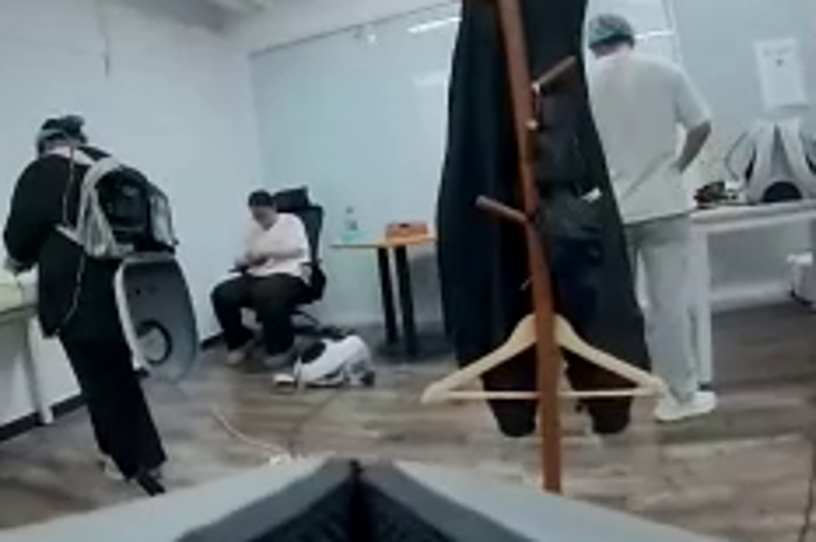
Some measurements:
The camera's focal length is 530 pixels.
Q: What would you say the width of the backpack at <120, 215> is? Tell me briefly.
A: Close to 0.409 m.
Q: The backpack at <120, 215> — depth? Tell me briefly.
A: 1.848 m or so.
